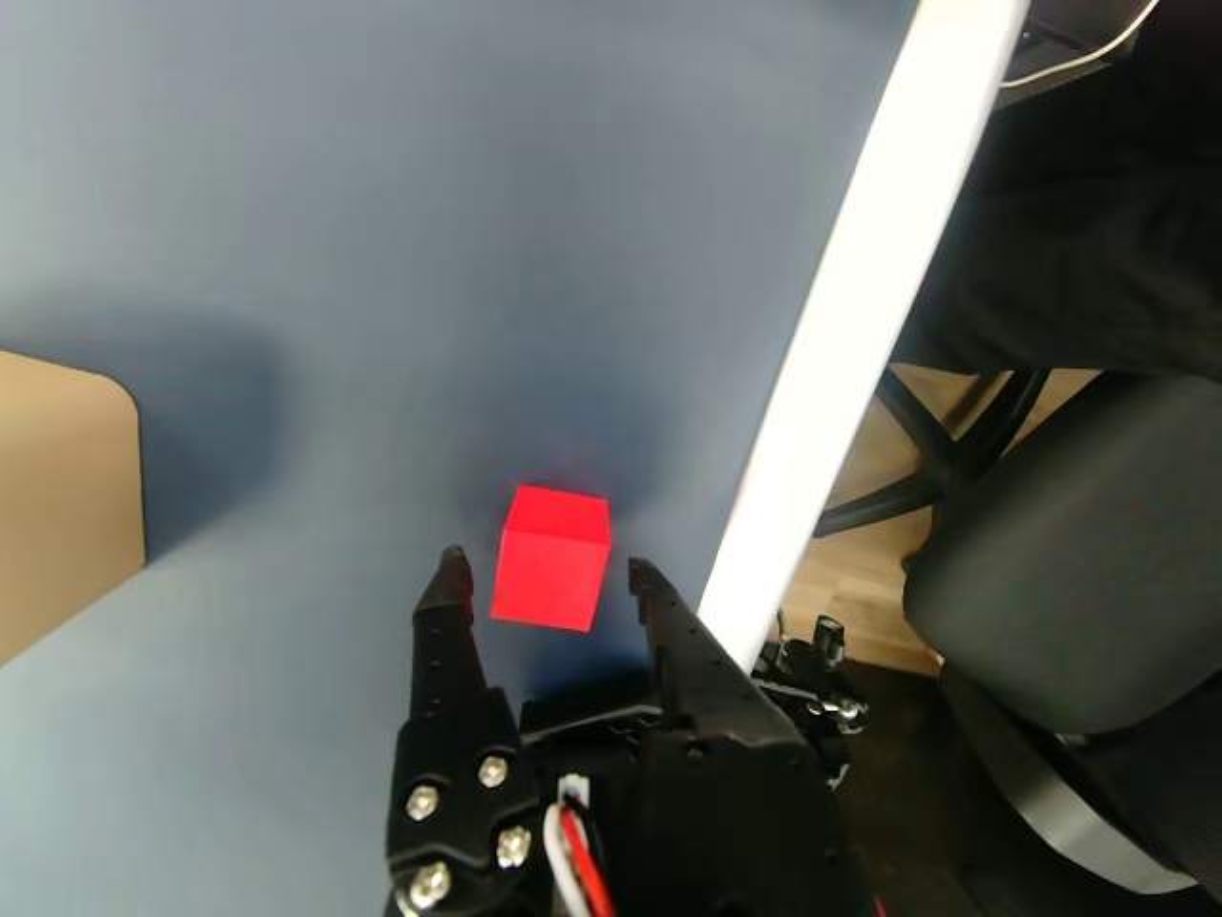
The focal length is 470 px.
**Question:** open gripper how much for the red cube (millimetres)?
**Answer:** 32

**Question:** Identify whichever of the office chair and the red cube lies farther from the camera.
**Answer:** office chair

